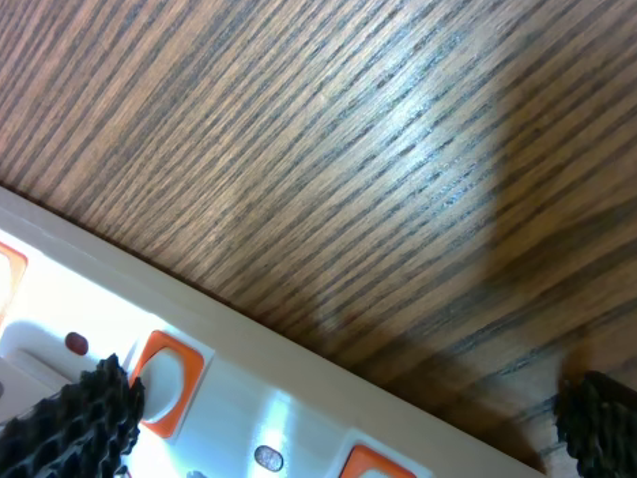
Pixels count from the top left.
How far is it from the fingertips to the orange-red switch @ (159, 377), in centimetres? Reply in plain English.
Answer: The fingertips are 4.7 cm from the orange-red switch @ (159, 377).
